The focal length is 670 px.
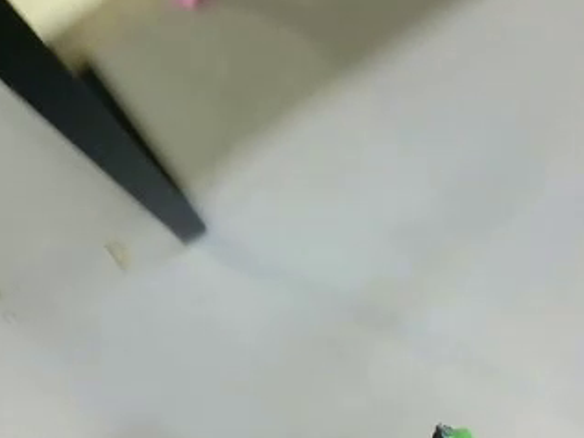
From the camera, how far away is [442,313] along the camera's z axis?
0.26m

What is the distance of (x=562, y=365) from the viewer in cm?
25.6

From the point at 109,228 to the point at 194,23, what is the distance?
3.94 inches

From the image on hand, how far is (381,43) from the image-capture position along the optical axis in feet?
0.94

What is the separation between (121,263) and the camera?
0.884 ft

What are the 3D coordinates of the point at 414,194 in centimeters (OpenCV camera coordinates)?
(5.1, -1.0, 27.2)

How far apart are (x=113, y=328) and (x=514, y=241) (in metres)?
0.17

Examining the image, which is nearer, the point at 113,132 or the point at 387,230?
the point at 113,132

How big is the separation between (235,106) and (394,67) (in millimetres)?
71

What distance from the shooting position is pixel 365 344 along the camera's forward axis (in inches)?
10.26

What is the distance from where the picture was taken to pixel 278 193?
0.27m

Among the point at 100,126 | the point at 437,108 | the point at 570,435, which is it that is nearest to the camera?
the point at 100,126

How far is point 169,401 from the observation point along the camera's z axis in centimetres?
25.8

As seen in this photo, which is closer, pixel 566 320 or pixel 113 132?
pixel 113 132

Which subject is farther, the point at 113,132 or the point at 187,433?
the point at 187,433

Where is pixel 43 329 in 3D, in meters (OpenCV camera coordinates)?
(-0.104, 0.046, 0.264)

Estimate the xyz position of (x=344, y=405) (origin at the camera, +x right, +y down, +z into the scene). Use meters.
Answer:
(0.022, 0.073, 0.256)

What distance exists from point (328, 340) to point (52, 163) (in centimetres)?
14.0

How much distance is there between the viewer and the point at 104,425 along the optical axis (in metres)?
0.26

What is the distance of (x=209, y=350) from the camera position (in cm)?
26.2

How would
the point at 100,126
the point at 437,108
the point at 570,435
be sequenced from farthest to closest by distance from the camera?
the point at 437,108, the point at 570,435, the point at 100,126

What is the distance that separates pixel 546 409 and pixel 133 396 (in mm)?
169

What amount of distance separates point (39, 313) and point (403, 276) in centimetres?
15.2
